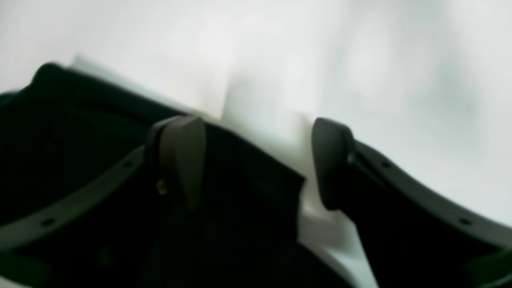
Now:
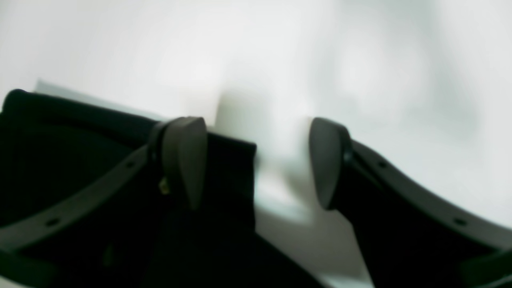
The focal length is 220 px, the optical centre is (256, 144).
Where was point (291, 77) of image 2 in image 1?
[353, 109]
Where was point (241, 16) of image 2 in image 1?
[313, 38]
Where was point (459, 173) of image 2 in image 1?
hidden
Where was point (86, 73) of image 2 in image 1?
[136, 62]
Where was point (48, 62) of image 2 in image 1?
[95, 43]
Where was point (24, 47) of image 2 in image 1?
[69, 22]
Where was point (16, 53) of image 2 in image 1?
[60, 26]
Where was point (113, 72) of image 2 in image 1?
[166, 67]
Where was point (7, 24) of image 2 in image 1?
out of view
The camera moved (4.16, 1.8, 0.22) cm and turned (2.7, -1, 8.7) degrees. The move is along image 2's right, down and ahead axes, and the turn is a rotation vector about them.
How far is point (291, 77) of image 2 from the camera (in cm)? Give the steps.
Match in image 1: (353, 109)
Lens distortion: small
Corrected for the turn = (353, 109) rotated by (-2.7, 1, -8.7) degrees = (351, 105)
Shift in x = 351 - 291 = 60 px
Pixels from centre = 351 - 256 = 95 px
Depth = (focal length * move right - pixels from centre * move ahead) / shift = (220 * 4.16 - 95 * 0.22) / 60 = (915.2 - 20.9) / 60 = 894.3 / 60 = 14.9 cm
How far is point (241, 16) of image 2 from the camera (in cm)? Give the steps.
Match in image 1: (313, 38)
Lens distortion: small
Corrected for the turn = (313, 38) rotated by (-2.7, 1, -8.7) degrees = (300, 43)
Shift in x = 300 - 241 = 59 px
Pixels from centre = 300 - 256 = 44 px
Depth = (focal length * move right - pixels from centre * move ahead) / shift = (220 * 4.16 - 44 * 0.22) / 59 = (915.2 - 9.68) / 59 = 905.52 / 59 = 15.3 cm
